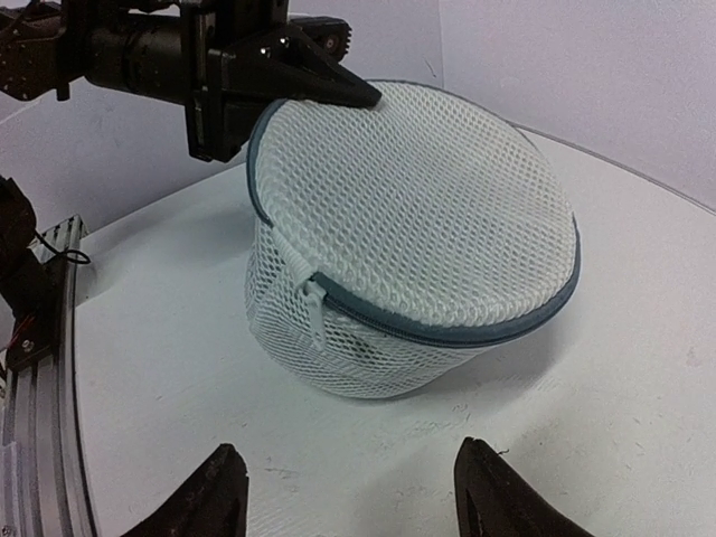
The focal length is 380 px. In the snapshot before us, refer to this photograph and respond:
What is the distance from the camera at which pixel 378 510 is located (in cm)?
18.9

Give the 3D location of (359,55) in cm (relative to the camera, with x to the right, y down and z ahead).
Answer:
(1.7, -40.3, 64.8)

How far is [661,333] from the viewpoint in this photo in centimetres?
23.9

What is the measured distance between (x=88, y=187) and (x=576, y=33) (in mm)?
792

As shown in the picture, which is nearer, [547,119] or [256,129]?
[256,129]

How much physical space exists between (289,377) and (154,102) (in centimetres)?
45.9

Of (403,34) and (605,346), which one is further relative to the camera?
(403,34)

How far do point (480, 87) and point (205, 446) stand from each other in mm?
749

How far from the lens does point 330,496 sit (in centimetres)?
20.0

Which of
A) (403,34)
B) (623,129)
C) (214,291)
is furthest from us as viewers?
(403,34)

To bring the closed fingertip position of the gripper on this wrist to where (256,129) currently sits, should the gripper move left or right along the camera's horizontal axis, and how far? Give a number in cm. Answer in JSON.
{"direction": "left", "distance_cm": 4.2}

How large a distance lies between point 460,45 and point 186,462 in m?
0.80

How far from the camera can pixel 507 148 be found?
0.19m

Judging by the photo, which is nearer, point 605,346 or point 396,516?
point 396,516

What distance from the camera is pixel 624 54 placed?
397mm

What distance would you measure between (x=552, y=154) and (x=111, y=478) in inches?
24.74

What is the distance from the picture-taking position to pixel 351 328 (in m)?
0.14

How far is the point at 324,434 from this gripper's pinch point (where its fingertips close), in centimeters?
15.0

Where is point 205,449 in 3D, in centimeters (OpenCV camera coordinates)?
(-9.9, 12.3, 23.1)

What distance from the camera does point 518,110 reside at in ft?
2.06

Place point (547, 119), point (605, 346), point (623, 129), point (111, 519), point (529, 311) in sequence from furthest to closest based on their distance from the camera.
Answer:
1. point (547, 119)
2. point (623, 129)
3. point (605, 346)
4. point (111, 519)
5. point (529, 311)

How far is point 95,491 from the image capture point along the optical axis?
7.99 inches

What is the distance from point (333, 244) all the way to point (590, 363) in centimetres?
22.0

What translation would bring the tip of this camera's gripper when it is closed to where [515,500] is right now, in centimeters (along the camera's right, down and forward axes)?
(3.2, -0.5, -3.1)

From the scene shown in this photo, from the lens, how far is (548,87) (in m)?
0.55

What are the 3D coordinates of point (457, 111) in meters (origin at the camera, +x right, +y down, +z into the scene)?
(0.061, -0.091, 0.202)

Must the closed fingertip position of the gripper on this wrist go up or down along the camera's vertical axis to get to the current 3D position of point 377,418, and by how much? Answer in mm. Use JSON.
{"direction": "down", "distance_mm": 46}
